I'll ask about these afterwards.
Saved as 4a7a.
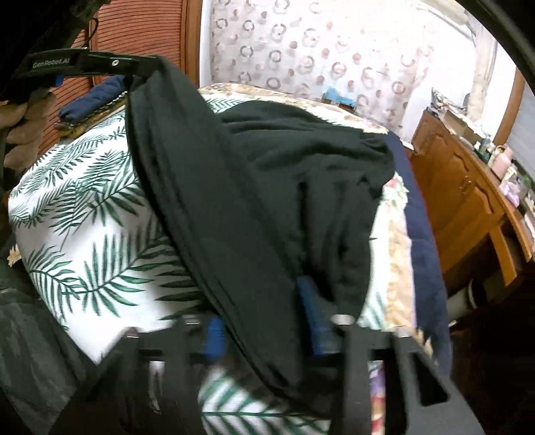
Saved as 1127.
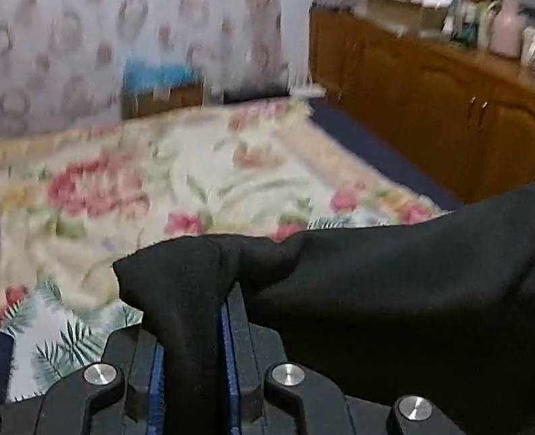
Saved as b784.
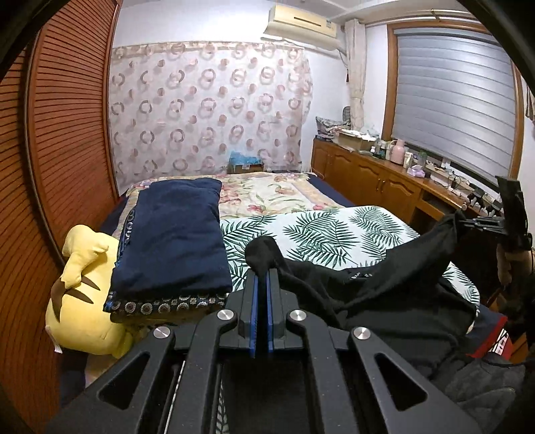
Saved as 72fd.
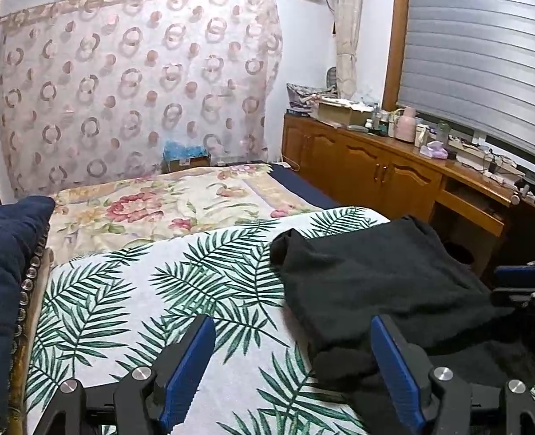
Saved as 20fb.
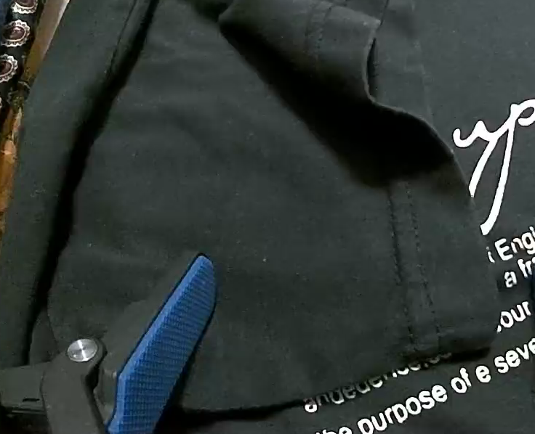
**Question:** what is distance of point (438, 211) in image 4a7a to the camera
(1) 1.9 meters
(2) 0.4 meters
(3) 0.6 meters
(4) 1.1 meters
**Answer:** 4

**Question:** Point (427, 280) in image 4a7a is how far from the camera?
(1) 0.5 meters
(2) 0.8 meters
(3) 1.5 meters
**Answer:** 1

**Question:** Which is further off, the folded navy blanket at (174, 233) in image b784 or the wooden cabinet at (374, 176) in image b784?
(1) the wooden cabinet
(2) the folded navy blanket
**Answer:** 1

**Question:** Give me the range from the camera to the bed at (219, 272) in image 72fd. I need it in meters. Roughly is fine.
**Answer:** 0.3 meters

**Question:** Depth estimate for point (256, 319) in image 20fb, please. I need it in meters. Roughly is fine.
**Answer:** 0.1 meters

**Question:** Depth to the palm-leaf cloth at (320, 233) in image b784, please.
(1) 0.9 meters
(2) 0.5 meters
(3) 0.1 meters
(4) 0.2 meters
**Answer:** 2

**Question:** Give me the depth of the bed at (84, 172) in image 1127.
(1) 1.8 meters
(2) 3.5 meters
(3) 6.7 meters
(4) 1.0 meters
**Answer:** 4

